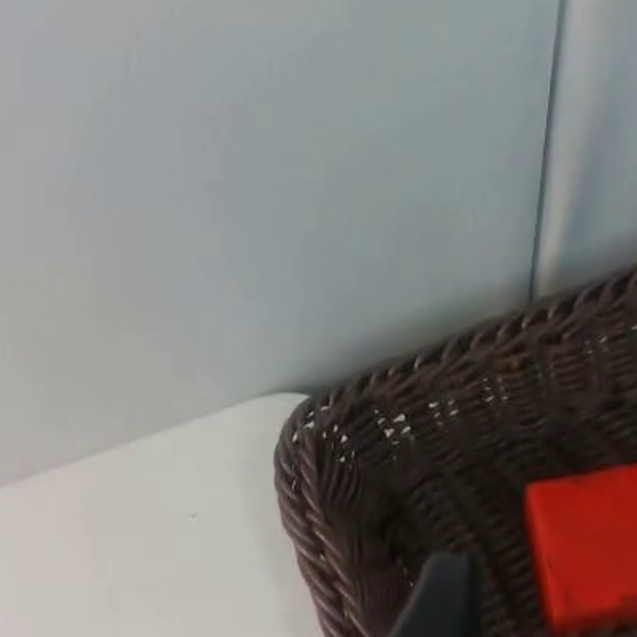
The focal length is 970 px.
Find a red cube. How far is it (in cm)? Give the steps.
Location: (601, 531)
Opposite edges: (591, 473), (620, 622)
Span in pixels = √((620 - 591)² + (622 - 473)²) = 152 px
Physical span ≈ 5.4 cm
Depth = focal length · physical span / span in pixels = 970 · 5.4 / 152 = 34.5 cm
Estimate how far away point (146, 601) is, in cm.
41.5
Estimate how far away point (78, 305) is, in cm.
33.9
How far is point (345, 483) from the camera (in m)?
0.380
